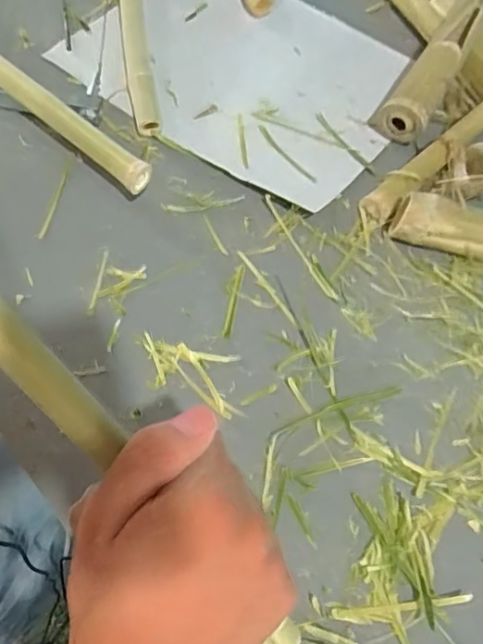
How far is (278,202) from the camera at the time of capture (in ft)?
1.400

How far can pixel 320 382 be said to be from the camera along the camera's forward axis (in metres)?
0.352

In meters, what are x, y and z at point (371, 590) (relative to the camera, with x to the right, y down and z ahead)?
(0.066, 0.150, 0.285)

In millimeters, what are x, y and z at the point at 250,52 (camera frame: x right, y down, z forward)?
(-5, -226, 515)

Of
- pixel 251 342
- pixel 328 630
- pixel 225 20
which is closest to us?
pixel 328 630

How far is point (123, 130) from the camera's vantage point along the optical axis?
0.430m

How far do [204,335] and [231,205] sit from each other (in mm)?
117

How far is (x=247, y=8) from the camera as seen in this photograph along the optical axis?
53.9 centimetres

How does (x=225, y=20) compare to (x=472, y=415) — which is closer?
(x=472, y=415)

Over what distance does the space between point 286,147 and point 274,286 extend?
5.43 inches

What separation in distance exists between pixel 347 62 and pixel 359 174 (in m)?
0.130

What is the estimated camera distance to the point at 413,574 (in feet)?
0.967

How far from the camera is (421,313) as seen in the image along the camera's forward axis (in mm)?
405

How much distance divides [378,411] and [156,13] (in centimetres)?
42.0

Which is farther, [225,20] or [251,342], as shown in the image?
[225,20]

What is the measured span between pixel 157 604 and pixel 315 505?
14.5 centimetres

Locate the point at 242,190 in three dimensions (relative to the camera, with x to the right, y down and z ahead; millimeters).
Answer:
(-8, -93, 428)

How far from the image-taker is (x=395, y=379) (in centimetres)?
36.9

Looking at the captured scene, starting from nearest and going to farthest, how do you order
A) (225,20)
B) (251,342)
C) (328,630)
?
(328,630) < (251,342) < (225,20)

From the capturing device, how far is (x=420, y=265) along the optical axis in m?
0.426

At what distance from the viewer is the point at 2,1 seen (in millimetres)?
480

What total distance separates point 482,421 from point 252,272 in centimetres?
17.6
